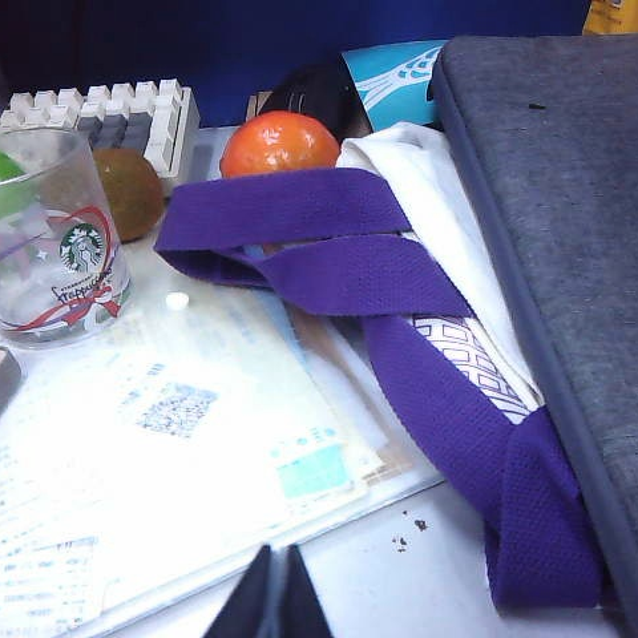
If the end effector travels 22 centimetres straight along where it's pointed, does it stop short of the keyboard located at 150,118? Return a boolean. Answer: True
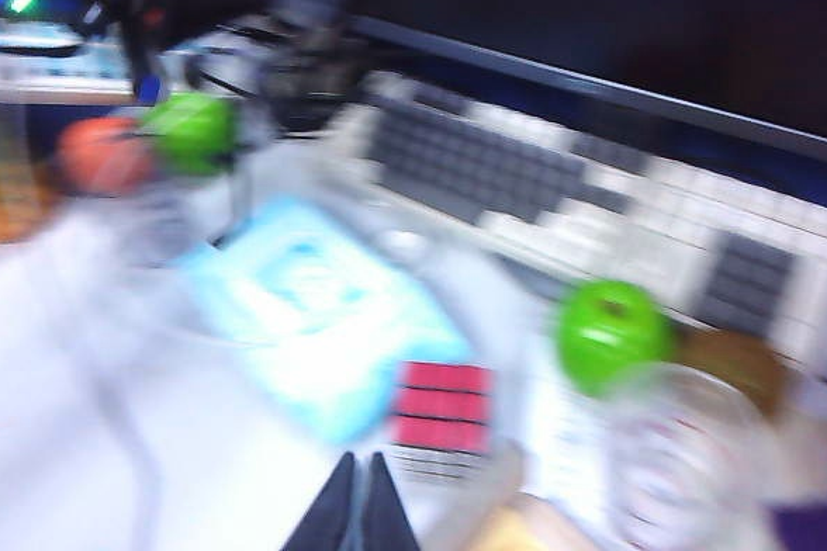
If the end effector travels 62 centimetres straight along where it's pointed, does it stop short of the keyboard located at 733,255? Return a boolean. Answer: False
